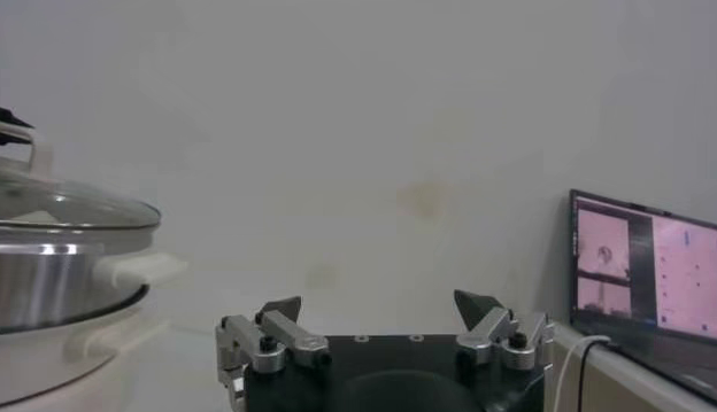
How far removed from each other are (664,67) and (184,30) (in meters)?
0.948

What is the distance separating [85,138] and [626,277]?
99.9cm

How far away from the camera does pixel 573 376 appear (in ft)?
1.762

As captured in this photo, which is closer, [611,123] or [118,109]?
[118,109]

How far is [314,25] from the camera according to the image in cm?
69.3

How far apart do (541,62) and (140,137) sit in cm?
76.4

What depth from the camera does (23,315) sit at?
26.6 cm

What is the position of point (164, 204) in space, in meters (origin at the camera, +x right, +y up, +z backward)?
(-0.340, 0.002, -0.665)

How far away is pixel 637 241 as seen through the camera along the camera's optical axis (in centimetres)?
71.5

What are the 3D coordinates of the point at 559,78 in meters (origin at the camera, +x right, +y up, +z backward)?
(0.400, 0.254, -0.750)

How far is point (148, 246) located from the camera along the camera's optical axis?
384mm

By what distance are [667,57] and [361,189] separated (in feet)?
2.291

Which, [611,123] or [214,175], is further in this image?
[611,123]

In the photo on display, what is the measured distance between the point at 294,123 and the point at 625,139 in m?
0.669

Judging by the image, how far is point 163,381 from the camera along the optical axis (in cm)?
49.4

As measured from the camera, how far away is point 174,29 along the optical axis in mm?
665

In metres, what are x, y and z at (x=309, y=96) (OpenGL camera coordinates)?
(-0.089, 0.198, -0.692)

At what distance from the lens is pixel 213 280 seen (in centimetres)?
67.4

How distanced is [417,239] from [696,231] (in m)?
0.573

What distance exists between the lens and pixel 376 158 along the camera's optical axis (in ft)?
2.317
